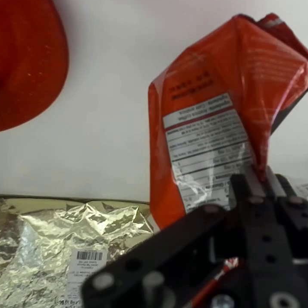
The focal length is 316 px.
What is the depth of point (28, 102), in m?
0.271
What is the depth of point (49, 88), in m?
0.259
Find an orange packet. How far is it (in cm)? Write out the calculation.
Location: (204, 83)
Opposite edges: (166, 67), (265, 170)
Size in the image = √((265 − 166)² + (170 − 67)²) = 143 px
Real size ≈ 8.0 cm
Distance = focal length × real size / size in the image = 316 × 8.0 / 143 = 17.7 cm
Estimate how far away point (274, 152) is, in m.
0.458
